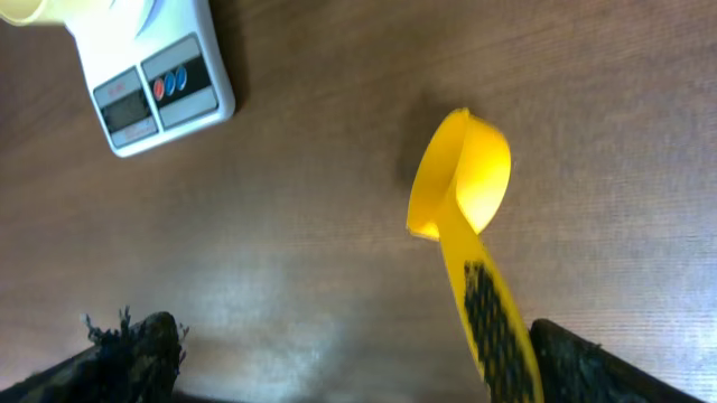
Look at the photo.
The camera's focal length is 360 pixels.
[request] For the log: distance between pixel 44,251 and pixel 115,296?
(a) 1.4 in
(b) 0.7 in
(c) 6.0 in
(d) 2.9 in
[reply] c
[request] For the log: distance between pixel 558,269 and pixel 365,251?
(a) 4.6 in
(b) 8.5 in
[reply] a
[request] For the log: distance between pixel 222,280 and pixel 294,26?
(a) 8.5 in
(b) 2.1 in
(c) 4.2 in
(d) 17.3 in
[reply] a
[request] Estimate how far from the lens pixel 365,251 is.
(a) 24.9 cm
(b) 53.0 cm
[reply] a
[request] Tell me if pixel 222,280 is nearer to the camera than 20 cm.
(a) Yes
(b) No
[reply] b
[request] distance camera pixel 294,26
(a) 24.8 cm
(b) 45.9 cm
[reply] a
